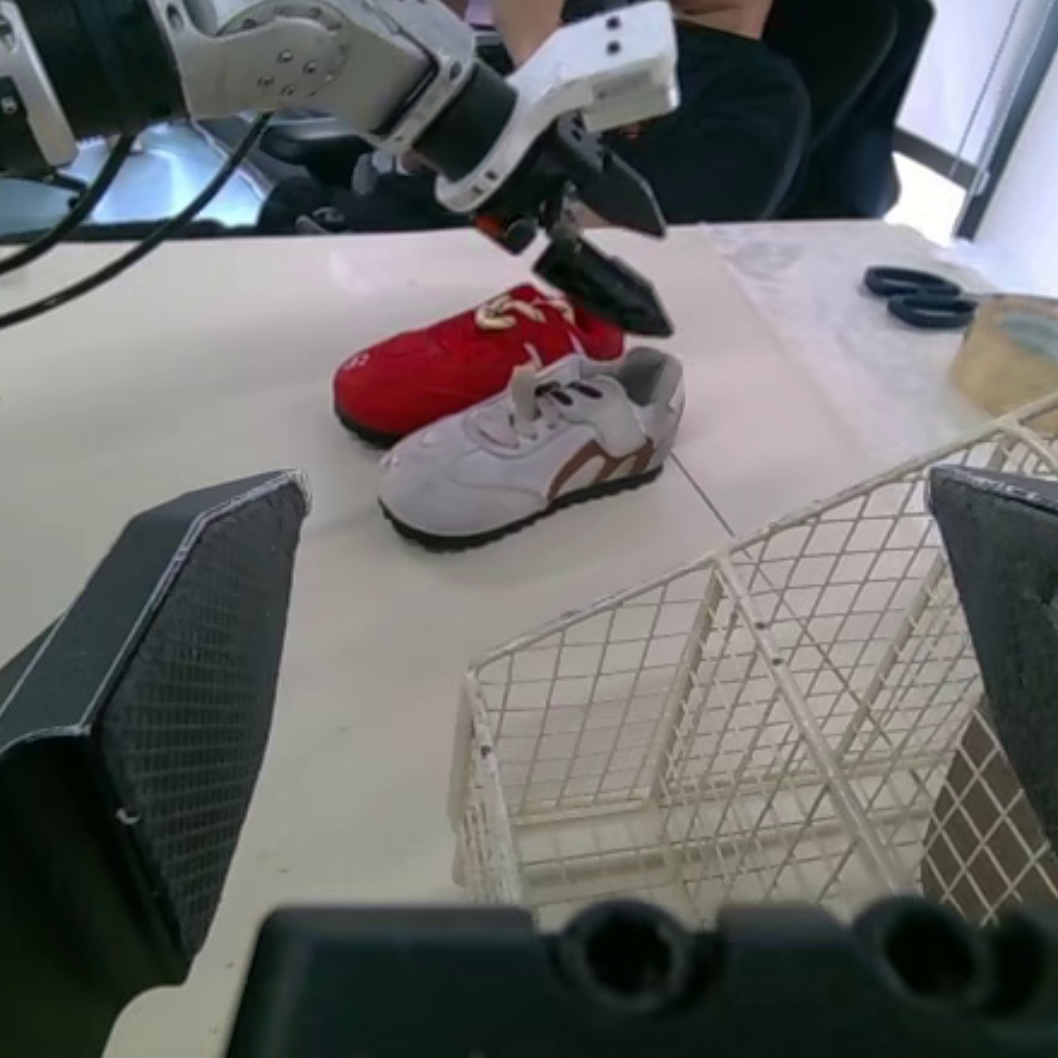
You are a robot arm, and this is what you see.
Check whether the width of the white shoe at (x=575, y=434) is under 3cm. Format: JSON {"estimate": false}
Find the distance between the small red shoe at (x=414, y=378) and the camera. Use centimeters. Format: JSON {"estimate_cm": 48.1}
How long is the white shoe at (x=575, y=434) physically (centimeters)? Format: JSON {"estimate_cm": 16.2}
